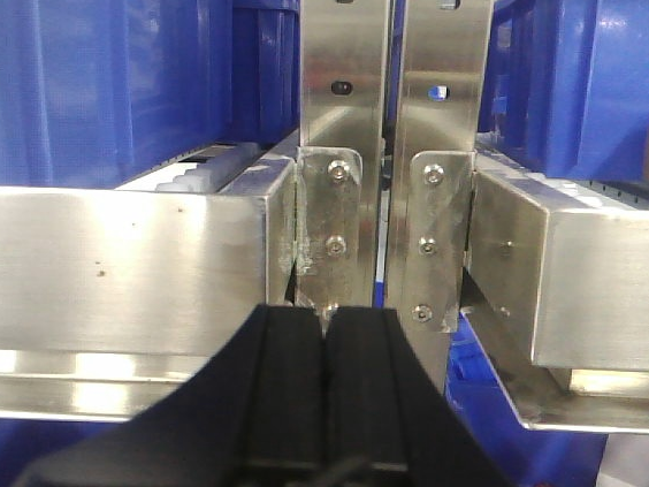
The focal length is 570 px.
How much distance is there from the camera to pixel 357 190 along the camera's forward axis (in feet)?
1.13

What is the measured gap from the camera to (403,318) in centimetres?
37.8

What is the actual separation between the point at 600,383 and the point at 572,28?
12.40 inches

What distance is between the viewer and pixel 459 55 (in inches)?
12.63

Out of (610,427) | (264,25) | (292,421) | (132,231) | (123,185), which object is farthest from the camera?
(264,25)

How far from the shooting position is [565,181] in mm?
521

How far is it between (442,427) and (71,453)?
4.6 centimetres

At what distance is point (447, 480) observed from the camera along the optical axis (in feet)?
0.22

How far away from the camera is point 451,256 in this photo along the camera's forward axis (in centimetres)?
35.7

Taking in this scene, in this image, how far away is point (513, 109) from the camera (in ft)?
2.02

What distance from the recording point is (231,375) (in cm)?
8.6

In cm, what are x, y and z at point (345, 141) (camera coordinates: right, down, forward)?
(1.3, -6.2, 34.1)

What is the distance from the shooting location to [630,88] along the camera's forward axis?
48.8 cm

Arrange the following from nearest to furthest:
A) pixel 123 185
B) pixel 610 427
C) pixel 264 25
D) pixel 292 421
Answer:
pixel 292 421
pixel 610 427
pixel 123 185
pixel 264 25

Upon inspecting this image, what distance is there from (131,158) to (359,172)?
153mm

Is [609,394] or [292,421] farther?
[609,394]

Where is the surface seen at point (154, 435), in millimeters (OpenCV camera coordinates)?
(-20, 23, 69)

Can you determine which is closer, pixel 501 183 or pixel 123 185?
pixel 501 183

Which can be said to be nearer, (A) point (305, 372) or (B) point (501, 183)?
(A) point (305, 372)

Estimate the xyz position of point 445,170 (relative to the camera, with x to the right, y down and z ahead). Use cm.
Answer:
(7.2, -4.3, 33.7)

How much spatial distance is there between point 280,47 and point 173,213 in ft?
1.69

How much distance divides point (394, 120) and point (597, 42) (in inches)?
9.91
